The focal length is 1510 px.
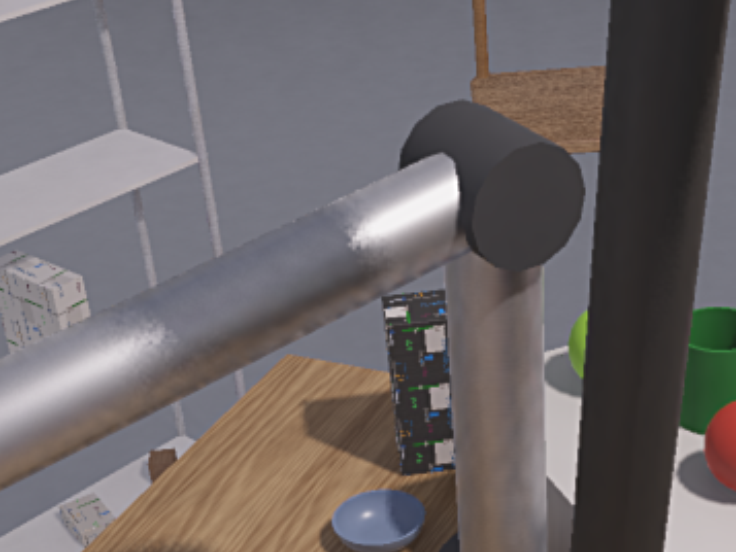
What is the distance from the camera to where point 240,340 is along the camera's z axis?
2.973 ft

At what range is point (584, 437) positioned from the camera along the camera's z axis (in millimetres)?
893

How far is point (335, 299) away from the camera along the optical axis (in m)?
0.932

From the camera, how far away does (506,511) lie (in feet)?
3.557

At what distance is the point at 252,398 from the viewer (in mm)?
1695

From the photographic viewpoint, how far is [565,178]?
38.29 inches

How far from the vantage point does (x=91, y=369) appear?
0.872m

